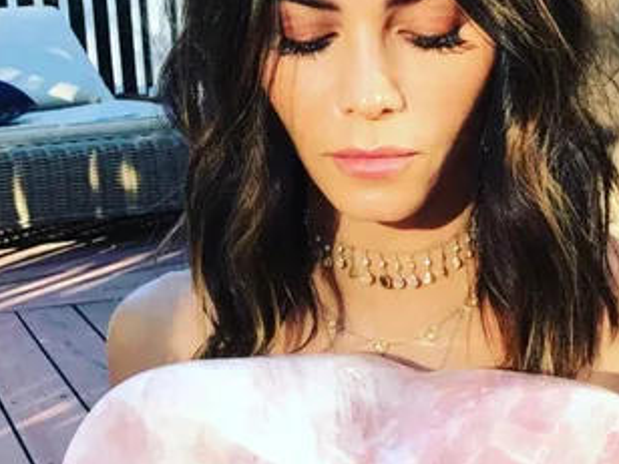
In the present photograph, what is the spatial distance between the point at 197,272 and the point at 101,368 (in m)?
1.87

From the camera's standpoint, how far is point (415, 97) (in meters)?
0.92

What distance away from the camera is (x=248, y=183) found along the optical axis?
1143 millimetres

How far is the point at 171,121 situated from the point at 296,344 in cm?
34

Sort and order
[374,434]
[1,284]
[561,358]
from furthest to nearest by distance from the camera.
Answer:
1. [1,284]
2. [561,358]
3. [374,434]

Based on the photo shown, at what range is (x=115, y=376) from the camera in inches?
51.2

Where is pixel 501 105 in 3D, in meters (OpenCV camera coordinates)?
(0.19, -0.13, 1.01)

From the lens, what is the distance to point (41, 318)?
3.51m

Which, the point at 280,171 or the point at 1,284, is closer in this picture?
the point at 280,171

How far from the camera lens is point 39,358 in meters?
3.11

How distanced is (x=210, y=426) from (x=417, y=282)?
0.40 meters

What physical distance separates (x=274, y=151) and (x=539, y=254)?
31 cm

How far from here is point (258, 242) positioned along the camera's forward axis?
1.15 m

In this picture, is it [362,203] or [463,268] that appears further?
[463,268]

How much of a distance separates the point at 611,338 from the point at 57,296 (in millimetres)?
2983

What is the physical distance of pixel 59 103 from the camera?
208 inches

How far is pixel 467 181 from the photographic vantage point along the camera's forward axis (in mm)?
1104

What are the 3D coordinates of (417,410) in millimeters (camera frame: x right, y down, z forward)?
(87, 146, 826)

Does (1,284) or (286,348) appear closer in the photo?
(286,348)

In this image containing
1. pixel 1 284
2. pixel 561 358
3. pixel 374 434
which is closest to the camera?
pixel 374 434

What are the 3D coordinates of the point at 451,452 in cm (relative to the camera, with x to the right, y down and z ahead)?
(11, 17, 79)

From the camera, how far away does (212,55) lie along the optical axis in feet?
3.41

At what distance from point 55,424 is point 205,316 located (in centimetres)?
151
